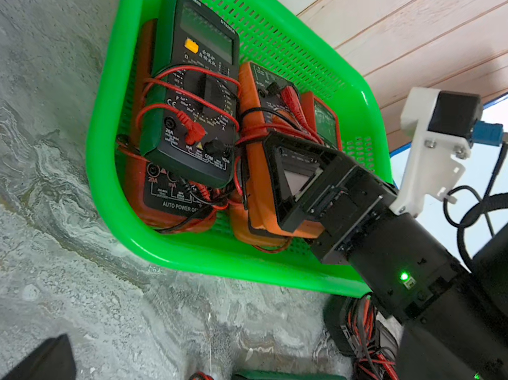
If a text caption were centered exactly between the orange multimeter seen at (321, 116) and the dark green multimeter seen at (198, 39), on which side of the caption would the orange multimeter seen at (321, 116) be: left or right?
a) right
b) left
a
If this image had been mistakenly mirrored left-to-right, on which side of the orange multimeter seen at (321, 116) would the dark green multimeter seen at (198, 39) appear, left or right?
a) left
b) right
b
